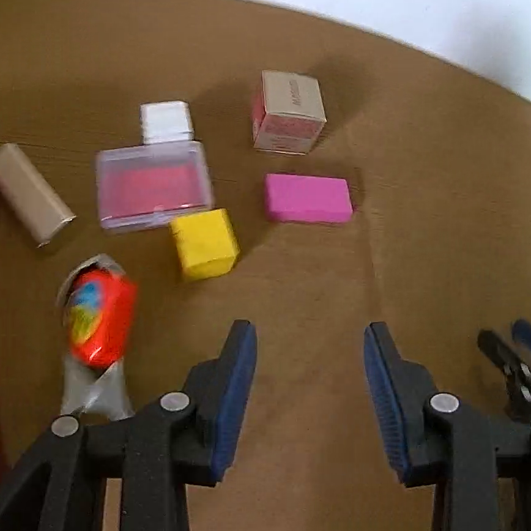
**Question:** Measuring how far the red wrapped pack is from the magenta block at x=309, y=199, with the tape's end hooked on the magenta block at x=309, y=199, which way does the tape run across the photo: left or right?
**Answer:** left

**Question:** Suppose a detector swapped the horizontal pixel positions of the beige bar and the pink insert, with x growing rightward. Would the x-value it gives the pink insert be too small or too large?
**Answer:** too small

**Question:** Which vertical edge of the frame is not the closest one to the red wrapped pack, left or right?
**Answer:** right

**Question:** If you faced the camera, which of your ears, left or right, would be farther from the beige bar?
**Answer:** left

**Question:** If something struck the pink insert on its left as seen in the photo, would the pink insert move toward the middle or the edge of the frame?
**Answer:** the middle

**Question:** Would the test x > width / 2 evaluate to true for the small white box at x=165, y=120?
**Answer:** no

